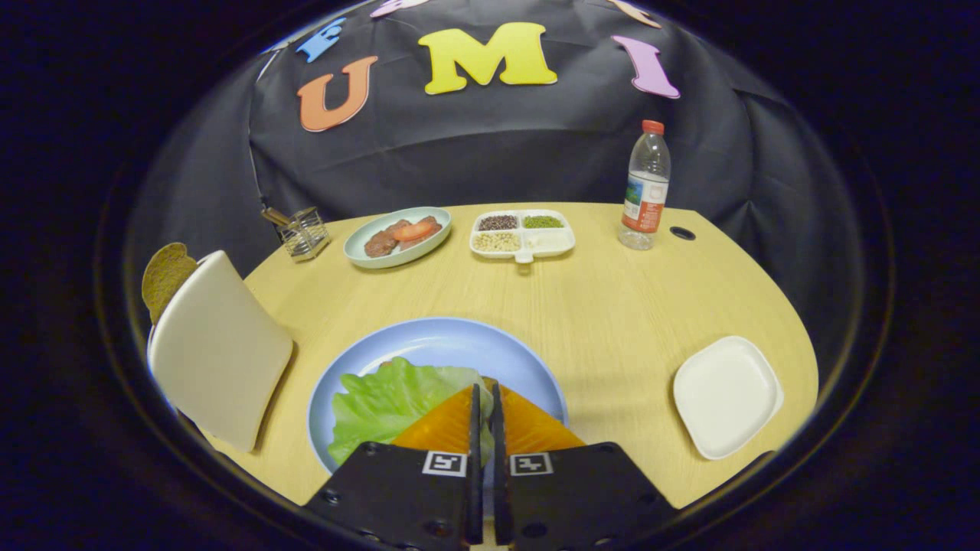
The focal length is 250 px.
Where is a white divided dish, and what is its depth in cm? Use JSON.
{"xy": [555, 242], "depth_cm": 35.8}
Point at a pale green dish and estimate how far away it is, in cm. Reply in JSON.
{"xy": [364, 243], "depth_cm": 43.3}
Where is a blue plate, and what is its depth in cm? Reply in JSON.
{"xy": [459, 344], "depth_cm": 21.5}
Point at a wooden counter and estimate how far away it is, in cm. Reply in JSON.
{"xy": [612, 306], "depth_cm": 25.6}
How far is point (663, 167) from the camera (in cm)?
25.3
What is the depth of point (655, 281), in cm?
28.5
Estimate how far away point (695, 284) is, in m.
0.268
